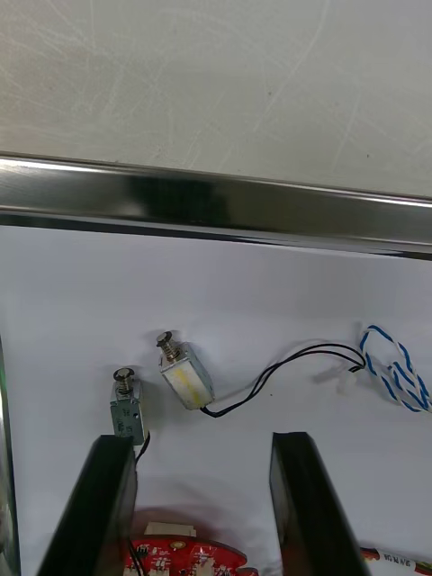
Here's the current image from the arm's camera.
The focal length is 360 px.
Query: Checking: how far is the metal tray at (x=217, y=194) from my camera right now in cm?
Result: About 8.2 cm
Query: I want to know how far the spot at pixel (x=212, y=314) is from the camera. Measure in cm.
Result: About 12.0 cm
Query: Report the depth value at the spot at pixel (x=254, y=485). Measure in cm.
Result: About 15.2 cm
Query: Find the distance between the spot at pixel (x=270, y=112) and the camera. Measure in cm.
Result: About 10.4 cm
Query: Looking at this photo, what's the depth of the spot at pixel (x=263, y=274) in cm?
Result: About 11.7 cm
Query: Estimate the distance between the camera and the spot at pixel (x=36, y=24). Measure in cm.
Result: About 9.1 cm
